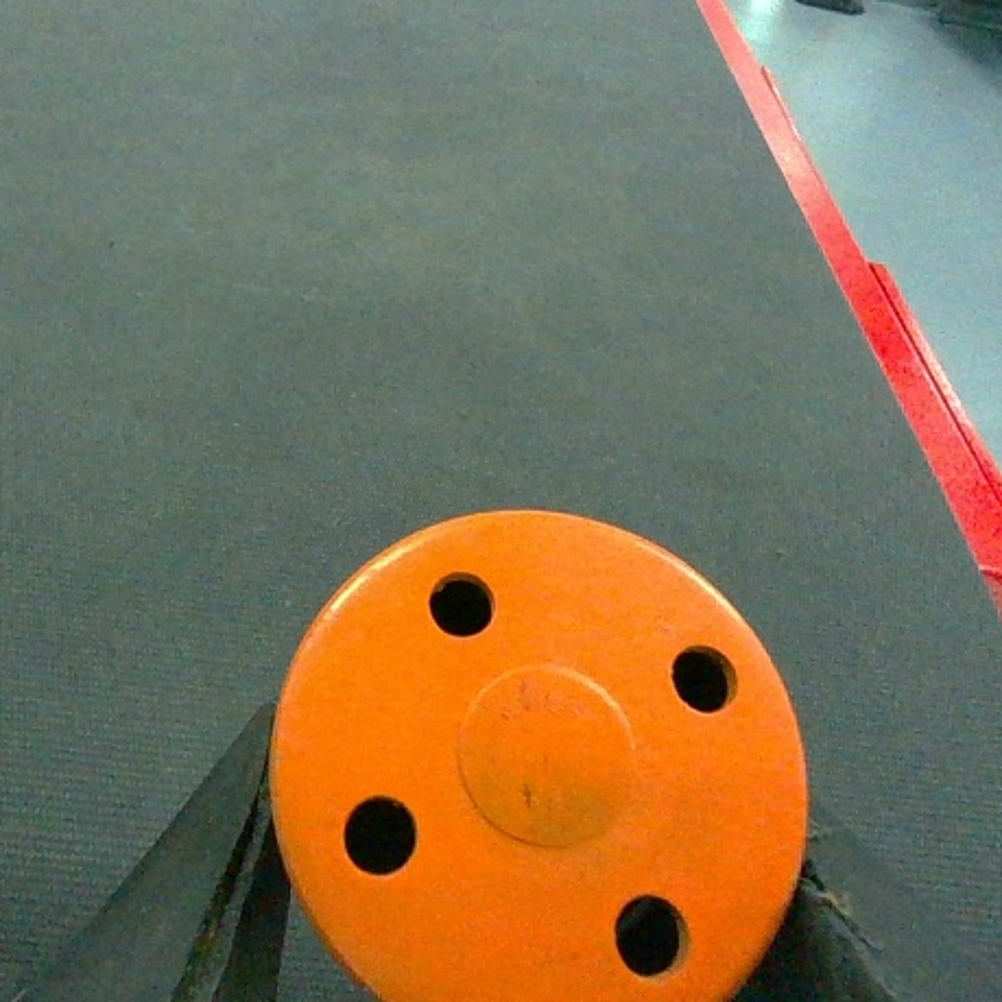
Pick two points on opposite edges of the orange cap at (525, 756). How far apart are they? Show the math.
Actual size ≈ 4.4 cm
Opposite edges: (271, 756), (802, 756)
Apparent size = 802 - 271 = 531 px
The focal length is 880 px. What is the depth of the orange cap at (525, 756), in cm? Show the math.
Depth = focal length · actual size / apparent size = 880 · 4.4 / 531 = 7.3 cm
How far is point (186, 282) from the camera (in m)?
0.365
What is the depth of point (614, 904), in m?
0.069
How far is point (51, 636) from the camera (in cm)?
25.1
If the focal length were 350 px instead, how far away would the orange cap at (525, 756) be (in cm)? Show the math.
Depth = focal length · actual size / apparent size = 350 · 4.4 / 531 = 2.9 cm
